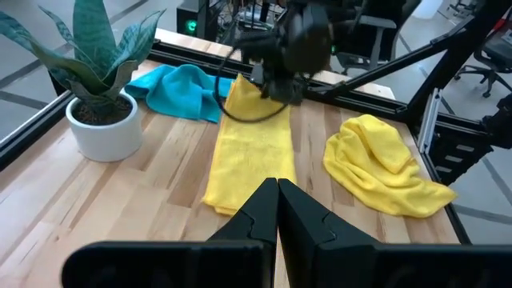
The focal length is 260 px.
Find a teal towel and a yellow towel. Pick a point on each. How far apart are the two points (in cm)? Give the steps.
Teal towel: pixel (174, 88), depth ≈ 53.6 cm
Yellow towel: pixel (370, 163), depth ≈ 51.0 cm
Gap across the image ≈ 42.4 cm
Depth gap = 53.6 − 51.0 = 2.6 cm
Straight-line distance = √(gap across the image² + depth gap²) = √(42.4² + 2.6²) = 42.5 cm
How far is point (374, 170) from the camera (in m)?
0.50
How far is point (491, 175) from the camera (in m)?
2.01
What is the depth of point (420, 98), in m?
0.62
